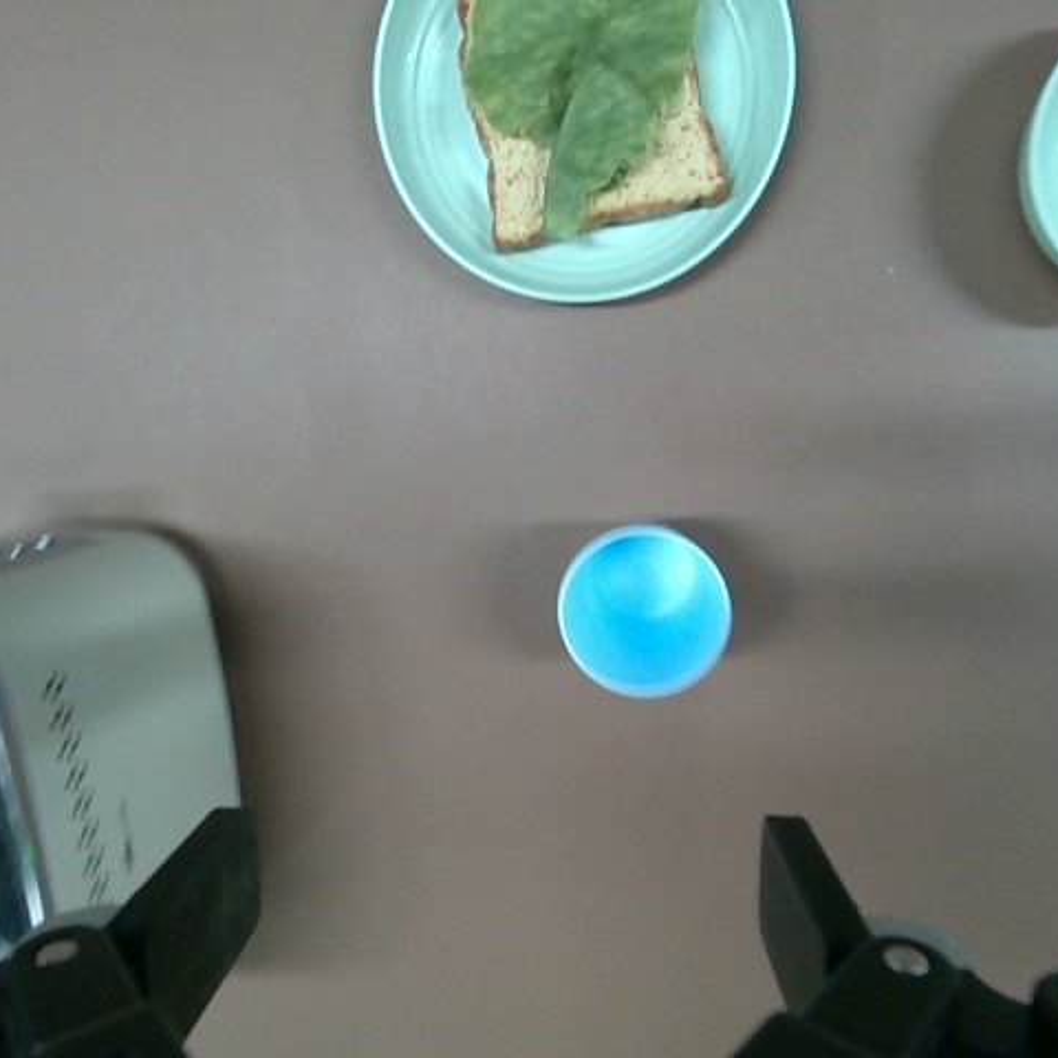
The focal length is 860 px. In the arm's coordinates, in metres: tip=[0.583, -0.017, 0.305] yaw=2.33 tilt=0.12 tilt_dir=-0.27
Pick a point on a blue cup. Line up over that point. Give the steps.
Blue cup: pixel (642, 596)
Going straight down, the gripper lands at: (600, 578)
Error right in the image ≈ 0.021 m
Error up in the image ≈ -0.013 m
Image right, in the arm's axes = (cos(yaw), sin(yaw)) = (cos(2.33), sin(2.33)) = (-0.688, 0.725)
Image up, in the arm's axes = (-sin(yaw), cos(yaw)) = (-0.725, -0.688)
Move = error right * image right + error up * image up = 0.021 * (-0.688, 0.725) + (-0.013) * (-0.725, -0.688) = (-0.005, 0.024) m
Target = tip + move = (0.583, -0.017) + (-0.005, 0.024) = (0.578, 0.007) m
Distance to move = sqrt((-0.005)^2 + 0.024^2) = 0.025 m
Lined up before moving (within 0.02 m)? 0.025 >= 0.02, so no
